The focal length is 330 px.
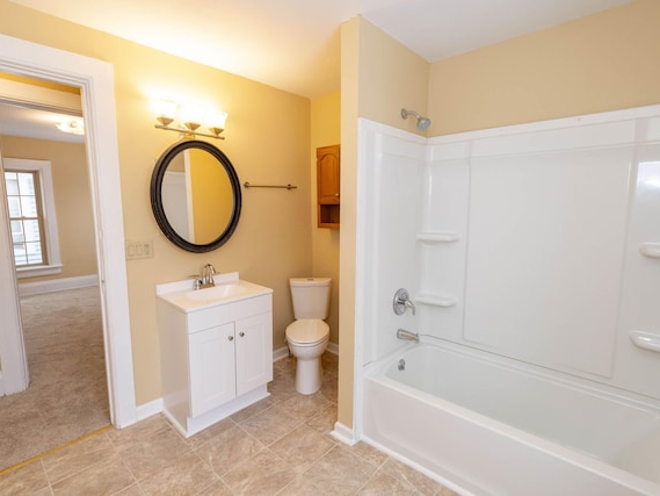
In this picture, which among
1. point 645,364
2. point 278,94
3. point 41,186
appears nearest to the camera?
point 645,364

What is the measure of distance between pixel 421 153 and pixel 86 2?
2.02 metres

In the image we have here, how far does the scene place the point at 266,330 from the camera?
94.0 inches

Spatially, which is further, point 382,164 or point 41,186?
point 41,186

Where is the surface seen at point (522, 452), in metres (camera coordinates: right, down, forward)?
(0.84, 0.89, 1.40)

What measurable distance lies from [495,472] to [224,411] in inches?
66.3

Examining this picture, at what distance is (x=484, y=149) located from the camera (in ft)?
6.81

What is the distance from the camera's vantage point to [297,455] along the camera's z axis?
1887mm

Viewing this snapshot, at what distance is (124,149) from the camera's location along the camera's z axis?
2063 millimetres

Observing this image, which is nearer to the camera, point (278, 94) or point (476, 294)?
point (476, 294)

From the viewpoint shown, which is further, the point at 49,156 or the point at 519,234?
the point at 49,156

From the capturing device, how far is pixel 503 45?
1966mm

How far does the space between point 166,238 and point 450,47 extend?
225 cm

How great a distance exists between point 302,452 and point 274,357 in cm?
124

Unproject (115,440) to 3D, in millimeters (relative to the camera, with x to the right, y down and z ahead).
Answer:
(-1296, 1167, 2028)

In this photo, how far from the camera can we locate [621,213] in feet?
5.40

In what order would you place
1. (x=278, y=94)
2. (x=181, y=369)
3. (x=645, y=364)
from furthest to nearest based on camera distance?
(x=278, y=94) > (x=181, y=369) > (x=645, y=364)

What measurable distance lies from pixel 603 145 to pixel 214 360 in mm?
2541

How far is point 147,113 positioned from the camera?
214 centimetres

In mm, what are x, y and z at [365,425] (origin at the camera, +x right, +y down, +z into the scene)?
(224, 1090, 2001)

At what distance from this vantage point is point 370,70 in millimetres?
1840

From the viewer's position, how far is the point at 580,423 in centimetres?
176

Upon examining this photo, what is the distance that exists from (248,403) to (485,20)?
284 centimetres
